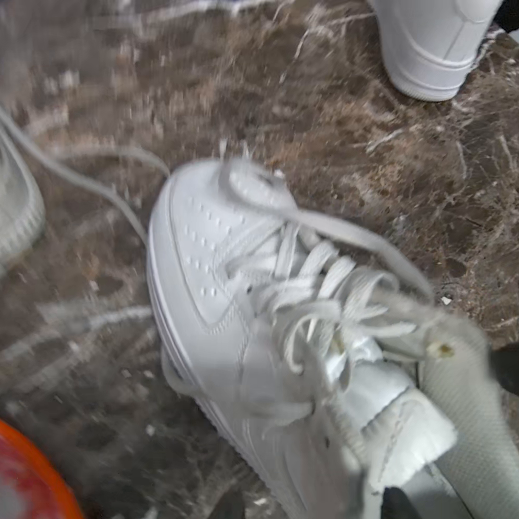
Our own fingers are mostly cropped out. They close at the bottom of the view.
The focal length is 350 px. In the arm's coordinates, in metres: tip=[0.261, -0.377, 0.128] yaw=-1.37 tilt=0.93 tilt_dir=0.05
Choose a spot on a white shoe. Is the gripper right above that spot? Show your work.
White shoe: at (429, 31)
Spot straight below the gripper: (268, 494)
Error right in the picture ≈ 0.115 m
Error up in the picture ≈ 0.324 m
Picture right, in the arm's axes = (cos(yaw), sin(yaw)) = (cos(-1.37), sin(-1.37)) = (0.199, -0.980)
Picture up, in the arm's axes = (-sin(yaw), cos(yaw)) = (0.980, 0.199)
Move = error right × picture right + error up × picture up = 0.115 × (0.199, -0.980) + 0.324 × (0.980, 0.199) = (0.340, -0.048) m
New position = tip + move = (0.261, -0.377) + (0.340, -0.048) = (0.601, -0.425) m
Length of the move = √(0.340² + (-0.048)²) = 0.343 m
Lined up (within 0.02 m)? 0.343 ≥ 0.02, so no
